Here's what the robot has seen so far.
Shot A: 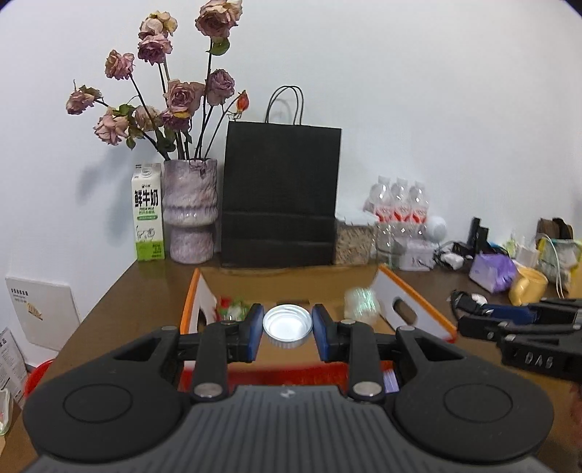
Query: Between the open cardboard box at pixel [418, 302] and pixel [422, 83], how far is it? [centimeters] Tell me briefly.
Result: Approximately 66.2 cm.
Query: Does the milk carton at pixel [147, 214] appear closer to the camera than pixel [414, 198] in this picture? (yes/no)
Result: yes
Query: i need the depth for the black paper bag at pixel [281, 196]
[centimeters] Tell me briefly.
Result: The camera is 60.0 cm from the black paper bag at pixel [281, 196].
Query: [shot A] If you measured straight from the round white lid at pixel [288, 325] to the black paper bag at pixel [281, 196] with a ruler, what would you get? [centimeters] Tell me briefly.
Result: Just about 48.9 cm.
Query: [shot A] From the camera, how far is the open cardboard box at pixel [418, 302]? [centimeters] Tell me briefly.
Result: Roughly 37.2 cm from the viewpoint.
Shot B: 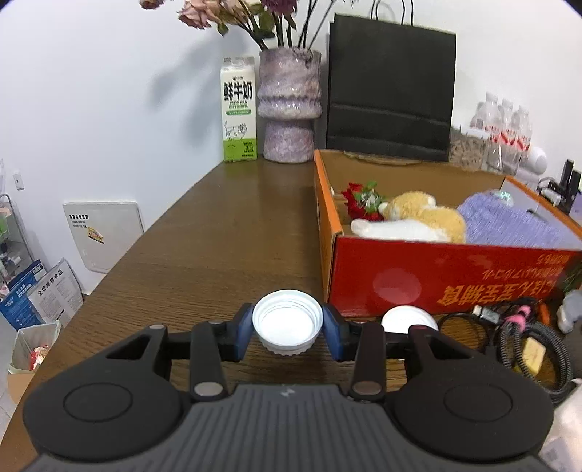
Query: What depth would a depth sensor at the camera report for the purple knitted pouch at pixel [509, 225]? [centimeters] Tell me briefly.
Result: It's roughly 24.5 cm from the lens.
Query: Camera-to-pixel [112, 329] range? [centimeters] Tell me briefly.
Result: Its depth is about 17.8 cm.
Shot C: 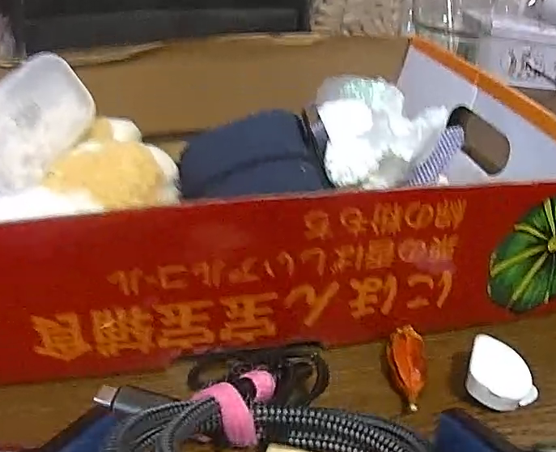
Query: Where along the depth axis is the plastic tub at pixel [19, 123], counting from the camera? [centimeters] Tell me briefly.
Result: Somewhere near 23.7 cm.
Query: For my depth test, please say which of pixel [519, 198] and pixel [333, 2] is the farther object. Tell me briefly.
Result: Pixel [333, 2] is the farther one.
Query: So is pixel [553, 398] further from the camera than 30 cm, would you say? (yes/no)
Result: no
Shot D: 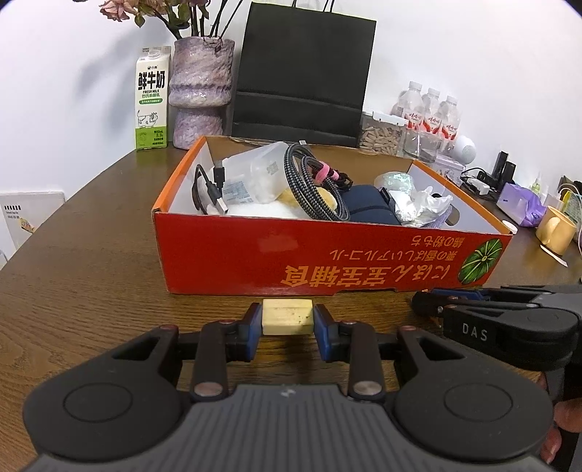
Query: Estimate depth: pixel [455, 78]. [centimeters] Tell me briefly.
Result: The depth is 54.2 cm.
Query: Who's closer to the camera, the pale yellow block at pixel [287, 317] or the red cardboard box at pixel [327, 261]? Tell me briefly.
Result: The pale yellow block is the nearer one.
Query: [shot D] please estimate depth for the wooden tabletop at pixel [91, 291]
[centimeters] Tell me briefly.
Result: The depth is 18.1 cm.
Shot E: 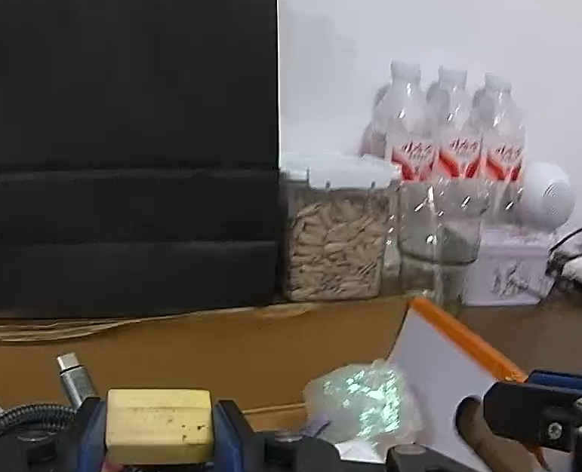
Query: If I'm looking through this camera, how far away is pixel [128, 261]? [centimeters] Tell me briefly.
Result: It's roughly 46.6 cm from the lens.
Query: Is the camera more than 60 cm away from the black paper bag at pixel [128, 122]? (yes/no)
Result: no
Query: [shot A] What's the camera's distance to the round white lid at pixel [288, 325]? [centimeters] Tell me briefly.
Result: About 13.3 cm.
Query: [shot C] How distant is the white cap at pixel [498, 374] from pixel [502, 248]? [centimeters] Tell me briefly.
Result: Roughly 5.0 cm.
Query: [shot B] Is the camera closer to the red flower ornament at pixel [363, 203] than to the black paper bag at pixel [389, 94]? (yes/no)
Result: yes
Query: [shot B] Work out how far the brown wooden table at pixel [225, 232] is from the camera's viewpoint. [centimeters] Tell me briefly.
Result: The brown wooden table at pixel [225, 232] sits about 31.0 cm away.
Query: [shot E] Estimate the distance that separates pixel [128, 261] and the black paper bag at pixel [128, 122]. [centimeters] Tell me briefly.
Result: I get 11.8 cm.
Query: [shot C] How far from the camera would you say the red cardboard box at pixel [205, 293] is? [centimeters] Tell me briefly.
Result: Roughly 20.2 cm from the viewpoint.
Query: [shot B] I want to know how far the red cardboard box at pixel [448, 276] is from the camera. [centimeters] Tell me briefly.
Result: Estimated at 16.8 cm.
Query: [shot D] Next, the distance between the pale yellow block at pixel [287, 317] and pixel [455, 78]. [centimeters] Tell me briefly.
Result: About 78.6 cm.
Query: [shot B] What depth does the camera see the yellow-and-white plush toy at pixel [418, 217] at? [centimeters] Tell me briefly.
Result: 22.7 cm or so.
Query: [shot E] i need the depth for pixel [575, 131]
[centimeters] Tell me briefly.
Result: Depth: 68.7 cm.
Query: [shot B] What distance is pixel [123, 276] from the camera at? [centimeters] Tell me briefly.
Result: Approximately 23.6 cm.
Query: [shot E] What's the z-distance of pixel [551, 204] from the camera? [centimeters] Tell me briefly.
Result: Somewhere near 62.4 cm.
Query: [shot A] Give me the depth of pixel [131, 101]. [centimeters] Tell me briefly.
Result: Close to 56.8 cm.
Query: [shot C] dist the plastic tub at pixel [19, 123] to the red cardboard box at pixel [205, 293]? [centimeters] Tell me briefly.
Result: It comes to 11.4 cm.
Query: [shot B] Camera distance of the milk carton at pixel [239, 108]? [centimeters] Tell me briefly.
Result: Maybe 51.4 cm.
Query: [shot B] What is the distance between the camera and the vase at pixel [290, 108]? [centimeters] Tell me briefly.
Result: It's roughly 47.8 cm from the lens.
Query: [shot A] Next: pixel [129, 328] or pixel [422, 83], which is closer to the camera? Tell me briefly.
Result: Closer: pixel [129, 328]
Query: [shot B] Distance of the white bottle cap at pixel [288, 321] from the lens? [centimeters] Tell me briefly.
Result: 13.5 cm.
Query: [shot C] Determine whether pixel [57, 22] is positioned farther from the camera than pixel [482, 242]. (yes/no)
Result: yes
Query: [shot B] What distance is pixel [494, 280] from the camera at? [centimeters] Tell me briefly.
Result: 16.9 cm, roughly.
